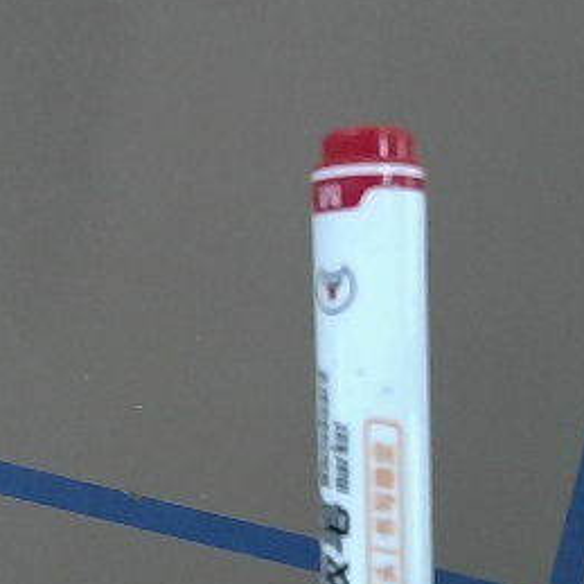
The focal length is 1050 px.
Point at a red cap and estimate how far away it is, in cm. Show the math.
Position in the image: (361, 143)
Edge pixels: (323, 146), (413, 146)
Size in the image = 413 - 323 = 90 px
Physical size: about 1.1 cm
Distance = focal length * physical size / size in the image = 1050 * 1.1 / 90 = 12.8 cm
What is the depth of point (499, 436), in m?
0.317
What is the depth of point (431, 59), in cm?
31.0
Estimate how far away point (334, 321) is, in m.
0.124
